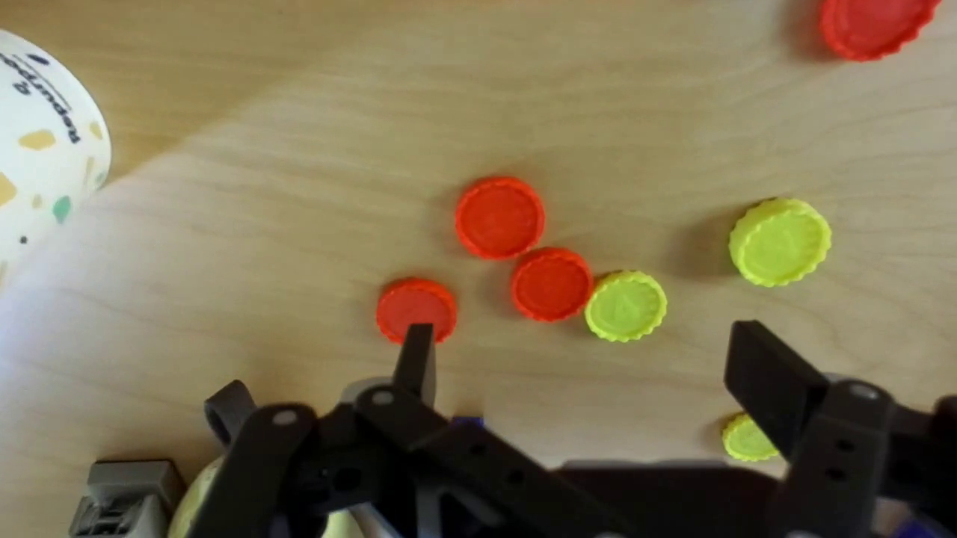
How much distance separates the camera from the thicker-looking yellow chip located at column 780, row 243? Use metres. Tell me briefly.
About 0.197 metres from the camera.
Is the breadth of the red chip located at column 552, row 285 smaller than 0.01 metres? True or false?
false
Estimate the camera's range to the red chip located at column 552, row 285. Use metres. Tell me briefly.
Roughly 0.211 metres.
